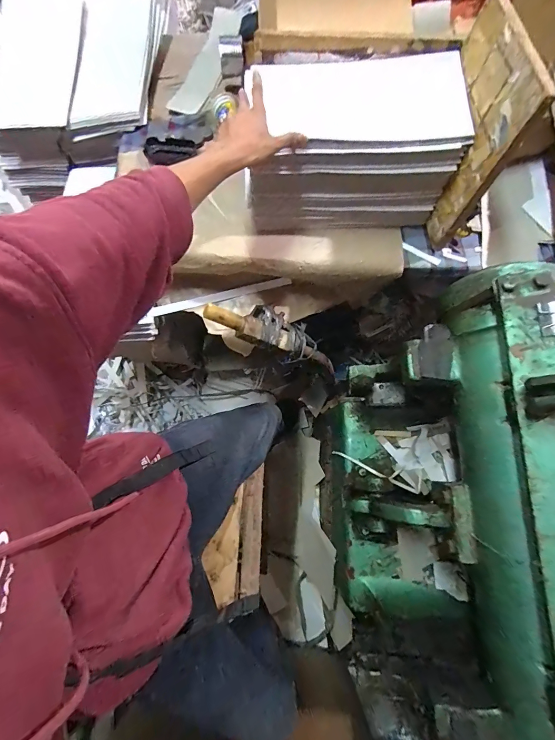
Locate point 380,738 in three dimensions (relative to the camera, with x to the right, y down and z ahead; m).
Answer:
(0.313, 1.121, 1.005)

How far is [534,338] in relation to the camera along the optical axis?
1.529ft

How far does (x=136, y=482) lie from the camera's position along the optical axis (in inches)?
16.65

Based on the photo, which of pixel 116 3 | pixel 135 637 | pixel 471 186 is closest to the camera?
pixel 135 637

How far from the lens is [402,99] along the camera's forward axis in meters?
0.63

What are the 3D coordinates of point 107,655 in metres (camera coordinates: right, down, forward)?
(-0.183, 0.308, 0.357)

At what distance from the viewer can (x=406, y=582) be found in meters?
0.80

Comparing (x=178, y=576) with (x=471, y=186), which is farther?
(x=471, y=186)

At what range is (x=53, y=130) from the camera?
776 millimetres

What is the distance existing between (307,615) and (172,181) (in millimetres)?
1302

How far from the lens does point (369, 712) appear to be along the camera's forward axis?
1.04 meters

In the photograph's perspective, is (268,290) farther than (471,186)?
Yes

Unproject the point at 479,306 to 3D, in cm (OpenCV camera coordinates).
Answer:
(34.5, -10.9, 56.3)

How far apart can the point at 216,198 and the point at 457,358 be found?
1.827ft

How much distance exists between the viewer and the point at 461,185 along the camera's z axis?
57.2 centimetres

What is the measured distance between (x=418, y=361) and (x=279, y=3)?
73.0 cm

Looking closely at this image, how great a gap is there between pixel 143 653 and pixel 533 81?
0.88 metres

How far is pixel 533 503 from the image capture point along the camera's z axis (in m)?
0.42

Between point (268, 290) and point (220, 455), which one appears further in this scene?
point (268, 290)

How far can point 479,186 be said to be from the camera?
1.765 feet

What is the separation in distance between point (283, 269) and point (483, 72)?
43.8 cm

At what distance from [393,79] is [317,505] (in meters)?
1.13

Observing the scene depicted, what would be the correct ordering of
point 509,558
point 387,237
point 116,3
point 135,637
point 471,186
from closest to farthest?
point 135,637 → point 509,558 → point 471,186 → point 387,237 → point 116,3
